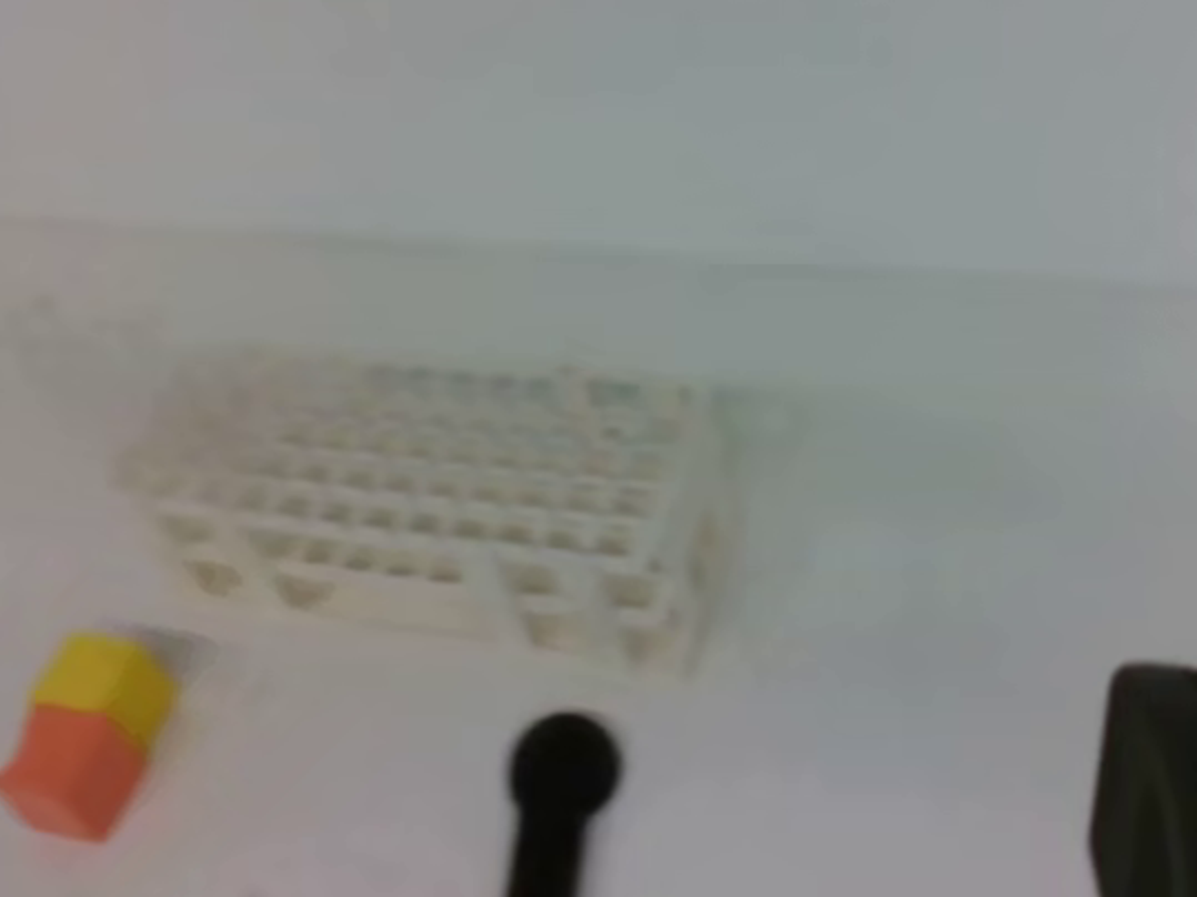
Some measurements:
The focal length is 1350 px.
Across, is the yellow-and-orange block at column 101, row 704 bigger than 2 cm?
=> Yes
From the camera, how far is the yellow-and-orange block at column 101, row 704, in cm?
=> 49.4 cm
